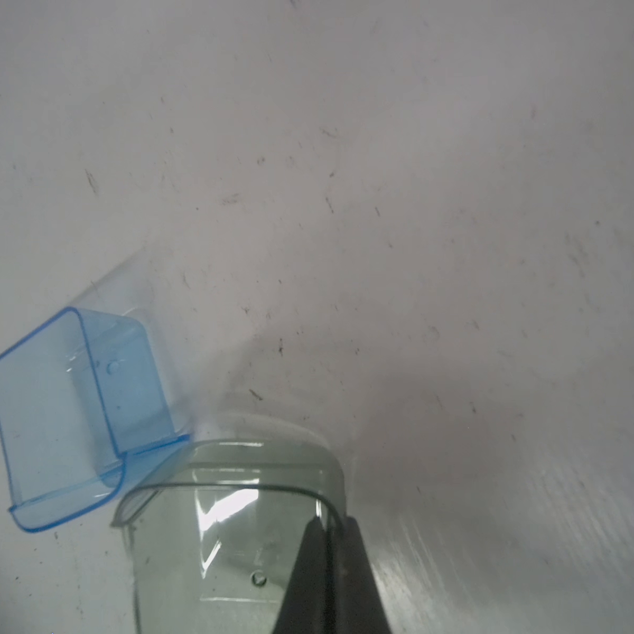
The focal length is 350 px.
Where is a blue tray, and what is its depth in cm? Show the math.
Position in the image: (79, 416)
Edges: (40, 327), (110, 499)
Size in pixels = sqrt((110 - 40)^2 + (499 - 327)^2) = 186 px
Actual size ≈ 7.5 cm
Distance from the camera = focal length * actual size / size in pixels = 350 * 7.5 / 186 = 14.1 cm
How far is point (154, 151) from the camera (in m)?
0.135
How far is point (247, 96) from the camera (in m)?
0.123
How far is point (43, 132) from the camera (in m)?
0.155
